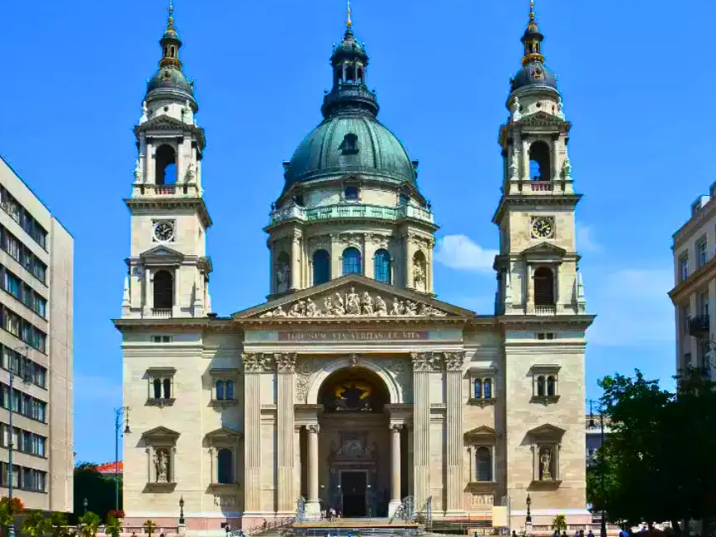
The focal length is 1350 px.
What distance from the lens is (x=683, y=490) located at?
50.5 metres

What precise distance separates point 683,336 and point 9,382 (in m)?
33.9

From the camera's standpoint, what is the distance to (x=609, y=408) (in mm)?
62298

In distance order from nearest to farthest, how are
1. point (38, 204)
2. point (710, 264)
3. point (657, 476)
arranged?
point (657, 476), point (710, 264), point (38, 204)

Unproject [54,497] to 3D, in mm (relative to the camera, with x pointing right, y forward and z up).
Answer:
(-17477, 78034, -13214)

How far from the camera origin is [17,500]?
59173 mm

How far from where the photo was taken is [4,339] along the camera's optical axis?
6667 centimetres

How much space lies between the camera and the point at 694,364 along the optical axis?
66635mm

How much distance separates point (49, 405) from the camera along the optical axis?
7623 cm

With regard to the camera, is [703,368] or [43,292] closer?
[703,368]

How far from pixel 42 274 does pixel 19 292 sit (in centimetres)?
539

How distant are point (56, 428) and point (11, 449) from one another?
24193 mm

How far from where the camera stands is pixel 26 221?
7205 cm

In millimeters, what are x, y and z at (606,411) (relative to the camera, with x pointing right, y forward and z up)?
(11856, 64674, -6795)

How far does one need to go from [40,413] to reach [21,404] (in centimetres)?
416

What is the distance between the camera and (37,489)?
7366cm

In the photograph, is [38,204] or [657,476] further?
[38,204]

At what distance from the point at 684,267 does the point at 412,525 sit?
22.0 metres

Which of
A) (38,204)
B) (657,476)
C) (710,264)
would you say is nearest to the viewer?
(657,476)

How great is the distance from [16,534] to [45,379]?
28.4 ft

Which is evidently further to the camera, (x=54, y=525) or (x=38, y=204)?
(x=38, y=204)

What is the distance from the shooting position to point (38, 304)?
74169mm

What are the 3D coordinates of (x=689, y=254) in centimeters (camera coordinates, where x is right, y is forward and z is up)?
(1657, 6770, 72)
